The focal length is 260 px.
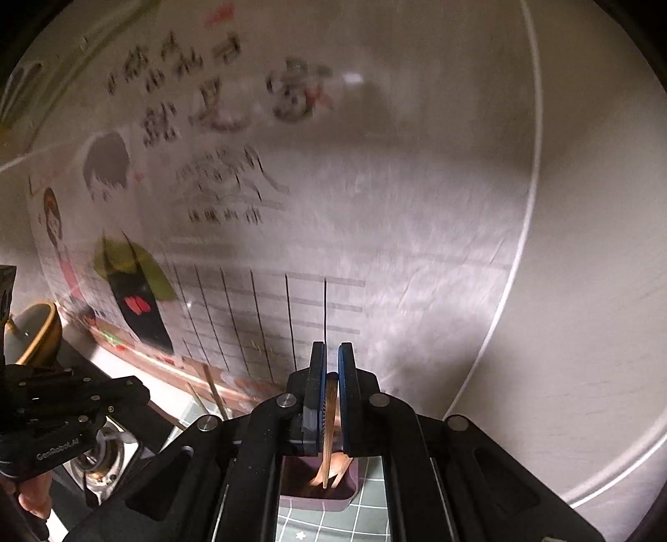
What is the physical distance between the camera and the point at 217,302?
297 mm

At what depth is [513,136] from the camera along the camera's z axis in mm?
142

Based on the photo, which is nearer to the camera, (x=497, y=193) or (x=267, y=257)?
(x=497, y=193)

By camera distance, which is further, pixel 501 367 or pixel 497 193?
pixel 501 367

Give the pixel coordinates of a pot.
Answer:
[36,334]

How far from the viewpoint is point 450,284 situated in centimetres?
22.1

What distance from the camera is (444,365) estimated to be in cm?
27.2

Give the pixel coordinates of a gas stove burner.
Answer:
(104,459)

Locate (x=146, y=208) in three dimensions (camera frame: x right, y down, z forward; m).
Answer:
(-0.234, -0.093, 0.249)

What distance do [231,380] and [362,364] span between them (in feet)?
0.764

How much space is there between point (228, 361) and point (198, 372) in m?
0.106

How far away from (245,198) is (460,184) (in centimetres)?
18.8

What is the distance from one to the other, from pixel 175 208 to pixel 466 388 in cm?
41.2

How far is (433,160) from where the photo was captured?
0.564 ft

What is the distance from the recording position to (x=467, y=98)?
0.139 m

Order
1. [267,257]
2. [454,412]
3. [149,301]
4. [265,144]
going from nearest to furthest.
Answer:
[265,144] → [267,257] → [454,412] → [149,301]

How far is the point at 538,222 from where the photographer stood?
0.156 meters

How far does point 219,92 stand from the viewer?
170mm

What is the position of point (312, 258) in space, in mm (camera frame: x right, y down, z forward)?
(-20, -23, 238)

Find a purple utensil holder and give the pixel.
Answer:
(319, 492)

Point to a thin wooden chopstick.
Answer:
[329, 430]
